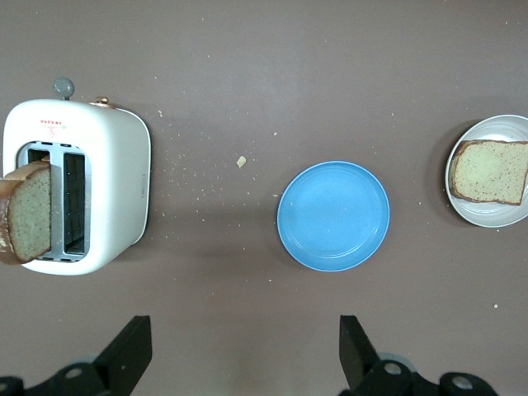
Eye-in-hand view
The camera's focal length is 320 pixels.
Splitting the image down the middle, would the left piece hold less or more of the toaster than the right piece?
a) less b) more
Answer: b
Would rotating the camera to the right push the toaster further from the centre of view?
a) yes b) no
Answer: a
